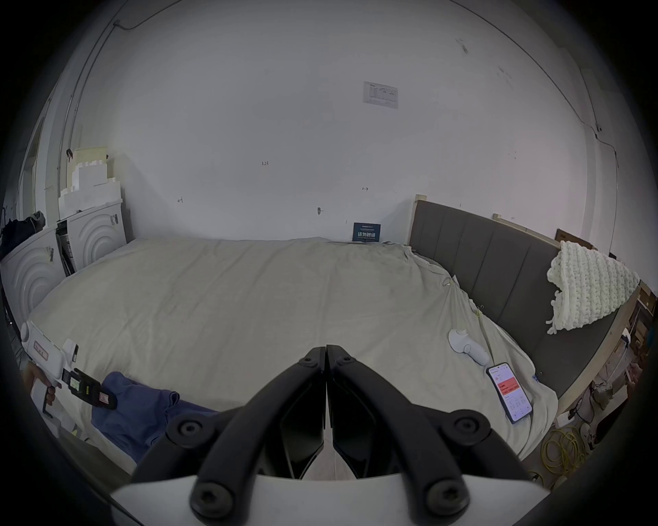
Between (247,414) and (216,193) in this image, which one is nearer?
(247,414)

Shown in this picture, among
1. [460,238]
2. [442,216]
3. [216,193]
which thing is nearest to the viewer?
[460,238]

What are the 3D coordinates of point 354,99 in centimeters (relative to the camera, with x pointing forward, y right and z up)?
(88.7, 15.0, 97.6)

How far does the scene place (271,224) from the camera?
3.830 feet

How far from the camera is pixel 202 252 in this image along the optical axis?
2.797 feet

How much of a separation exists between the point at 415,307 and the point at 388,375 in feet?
0.869

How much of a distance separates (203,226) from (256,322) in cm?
102.2

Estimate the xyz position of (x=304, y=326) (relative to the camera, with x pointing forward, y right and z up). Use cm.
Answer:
(47.5, -6.4, -15.9)

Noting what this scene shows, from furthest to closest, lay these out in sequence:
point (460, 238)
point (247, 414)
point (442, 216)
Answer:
1. point (442, 216)
2. point (460, 238)
3. point (247, 414)

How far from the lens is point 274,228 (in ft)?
3.864

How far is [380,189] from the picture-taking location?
1.122 metres

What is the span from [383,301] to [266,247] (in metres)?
0.680

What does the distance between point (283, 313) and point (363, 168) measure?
95.7 centimetres

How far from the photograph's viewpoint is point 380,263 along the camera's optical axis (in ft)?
2.790

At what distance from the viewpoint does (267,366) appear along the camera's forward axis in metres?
0.353

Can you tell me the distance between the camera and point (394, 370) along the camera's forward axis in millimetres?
358

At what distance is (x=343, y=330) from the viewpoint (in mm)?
466

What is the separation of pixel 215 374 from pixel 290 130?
3.894 feet

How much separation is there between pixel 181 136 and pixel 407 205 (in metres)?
1.609

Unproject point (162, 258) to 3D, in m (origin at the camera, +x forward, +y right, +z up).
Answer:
(0.752, -0.844, 0.028)

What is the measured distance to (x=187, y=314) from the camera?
446 millimetres

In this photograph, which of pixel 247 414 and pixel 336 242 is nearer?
pixel 247 414
